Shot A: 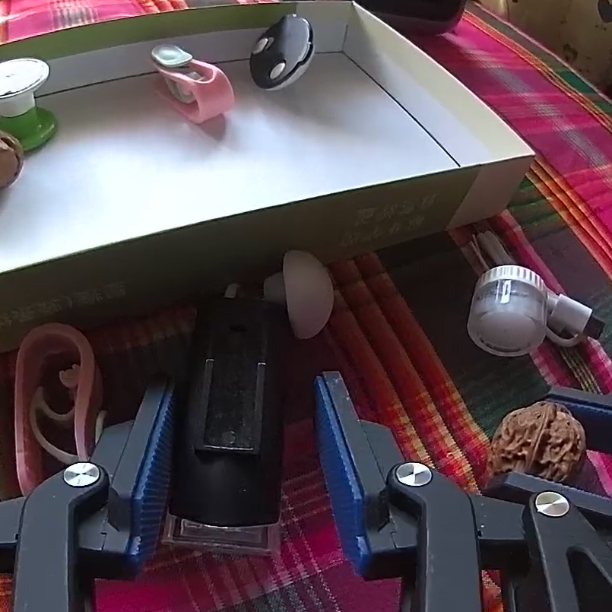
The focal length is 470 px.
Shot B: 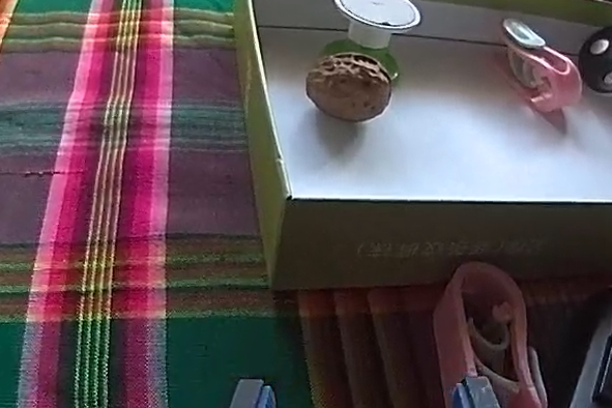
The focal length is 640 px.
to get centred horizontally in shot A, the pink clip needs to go right.
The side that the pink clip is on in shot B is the right.
